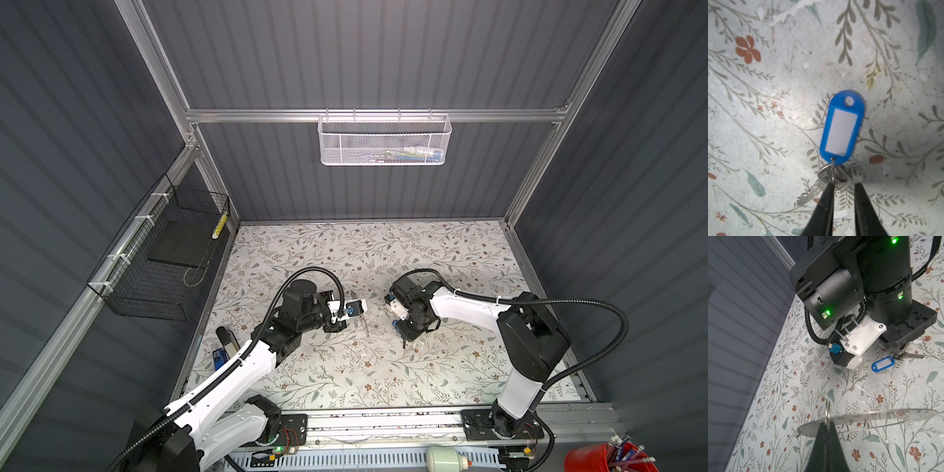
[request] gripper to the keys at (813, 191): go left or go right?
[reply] Relative to my fingers, the keys at (813, 191) is on my left.
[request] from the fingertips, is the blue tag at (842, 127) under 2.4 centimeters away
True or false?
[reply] False
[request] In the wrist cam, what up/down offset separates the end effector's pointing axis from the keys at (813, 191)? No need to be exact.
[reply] Aligning the fingers with the keys at (813, 191), as seen in the wrist camera, takes a vertical move of 1 centimeter down.
